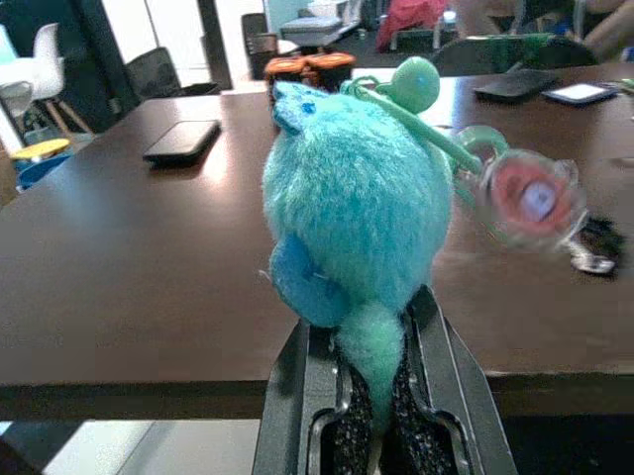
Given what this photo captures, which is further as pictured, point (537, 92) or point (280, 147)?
point (537, 92)

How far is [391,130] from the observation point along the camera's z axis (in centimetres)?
8.3

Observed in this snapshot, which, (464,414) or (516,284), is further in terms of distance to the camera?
(516,284)

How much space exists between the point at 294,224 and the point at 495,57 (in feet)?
3.745

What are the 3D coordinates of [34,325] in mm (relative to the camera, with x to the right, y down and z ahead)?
(-217, 65, 309)

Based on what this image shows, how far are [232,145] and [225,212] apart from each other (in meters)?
0.200

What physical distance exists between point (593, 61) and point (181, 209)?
39.38 inches

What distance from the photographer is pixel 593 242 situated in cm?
33.2

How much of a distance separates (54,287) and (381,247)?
36.4 cm

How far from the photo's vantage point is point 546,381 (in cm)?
23.8

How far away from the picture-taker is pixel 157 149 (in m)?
0.572

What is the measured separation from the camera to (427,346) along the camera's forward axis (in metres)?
0.076

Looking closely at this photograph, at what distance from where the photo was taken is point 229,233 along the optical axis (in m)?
0.400

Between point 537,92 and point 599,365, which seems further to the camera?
point 537,92

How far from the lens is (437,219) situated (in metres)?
0.081

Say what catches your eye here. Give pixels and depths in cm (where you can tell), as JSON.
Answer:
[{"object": "round pink charm", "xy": [525, 198]}, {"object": "turquoise plush keychain", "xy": [352, 212], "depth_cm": 7.4}]

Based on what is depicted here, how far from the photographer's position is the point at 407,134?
8.6 centimetres

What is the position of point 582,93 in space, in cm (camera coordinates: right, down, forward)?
(42.0, -23.5, 66.0)
